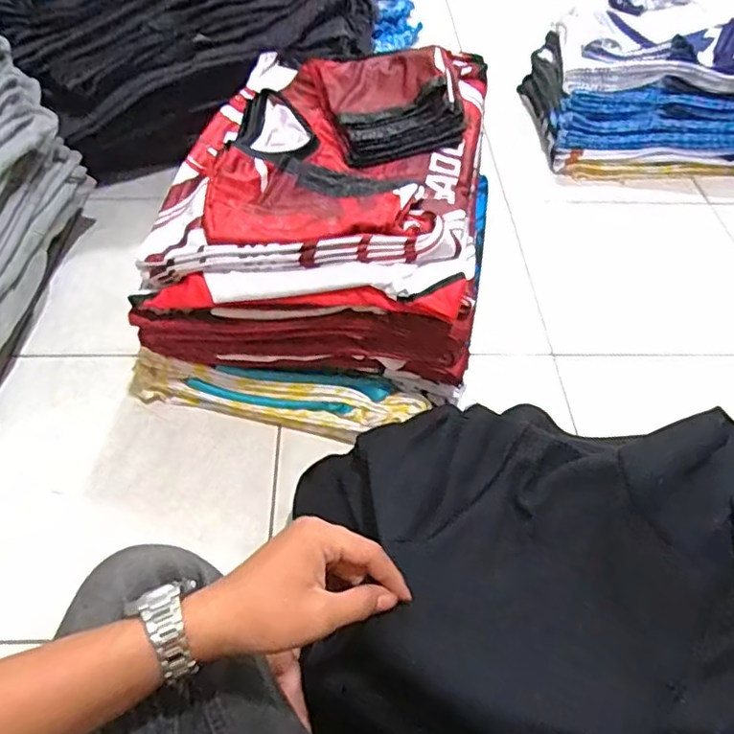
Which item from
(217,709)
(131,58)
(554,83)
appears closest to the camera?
(217,709)

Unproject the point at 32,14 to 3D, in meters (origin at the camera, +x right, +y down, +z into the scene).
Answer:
(-0.476, -0.500, 0.870)

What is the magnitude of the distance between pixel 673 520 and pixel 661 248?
77.4cm

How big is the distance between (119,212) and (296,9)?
45.8 cm

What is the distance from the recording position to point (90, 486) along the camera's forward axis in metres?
0.734

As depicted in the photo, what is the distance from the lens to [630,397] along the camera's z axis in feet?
2.890

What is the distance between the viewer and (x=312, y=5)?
39.72 inches

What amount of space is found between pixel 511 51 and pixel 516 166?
0.465m

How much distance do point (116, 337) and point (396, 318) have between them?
0.510m

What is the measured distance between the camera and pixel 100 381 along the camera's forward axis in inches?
32.89

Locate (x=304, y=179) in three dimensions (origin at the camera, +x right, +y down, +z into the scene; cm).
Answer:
(-7.8, -23.2, 76.0)

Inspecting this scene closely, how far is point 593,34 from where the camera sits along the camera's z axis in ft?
3.960

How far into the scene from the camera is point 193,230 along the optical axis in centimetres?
69.8

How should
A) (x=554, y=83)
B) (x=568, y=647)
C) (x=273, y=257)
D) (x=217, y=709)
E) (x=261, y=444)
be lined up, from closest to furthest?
(x=217, y=709) → (x=568, y=647) → (x=273, y=257) → (x=261, y=444) → (x=554, y=83)

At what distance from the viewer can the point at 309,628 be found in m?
0.386

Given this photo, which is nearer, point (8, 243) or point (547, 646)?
point (547, 646)

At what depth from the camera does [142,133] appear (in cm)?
103.7

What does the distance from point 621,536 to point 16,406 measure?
0.727 metres

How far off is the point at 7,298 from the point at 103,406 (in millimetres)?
186

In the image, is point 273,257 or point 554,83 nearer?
point 273,257

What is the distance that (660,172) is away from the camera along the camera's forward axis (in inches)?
47.28

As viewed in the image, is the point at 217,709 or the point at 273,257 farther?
the point at 273,257

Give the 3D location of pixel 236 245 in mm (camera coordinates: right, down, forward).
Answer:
(-139, -129, 652)
